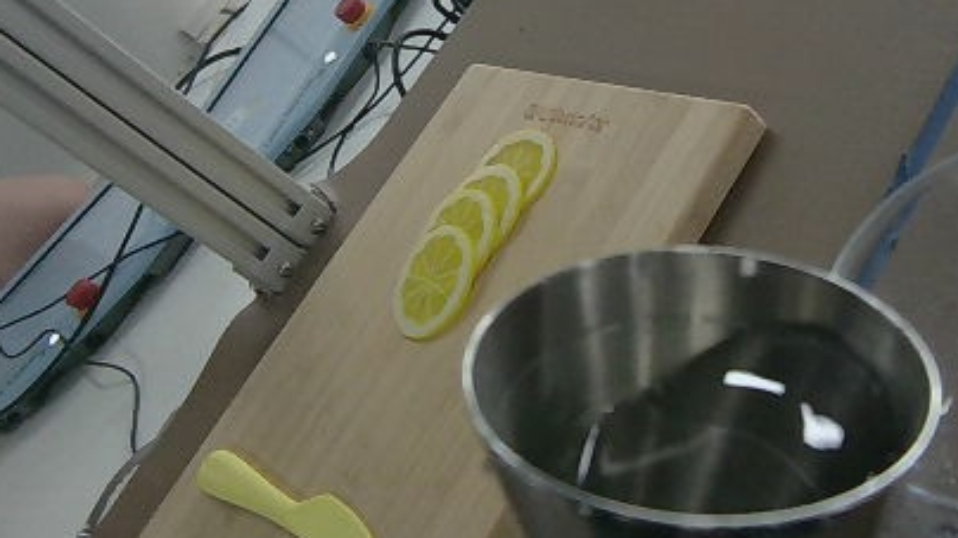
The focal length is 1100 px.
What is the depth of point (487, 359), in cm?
16.3
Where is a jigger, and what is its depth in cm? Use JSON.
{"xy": [771, 392], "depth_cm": 17.7}
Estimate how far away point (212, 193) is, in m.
0.643
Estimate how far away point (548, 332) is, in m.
0.176
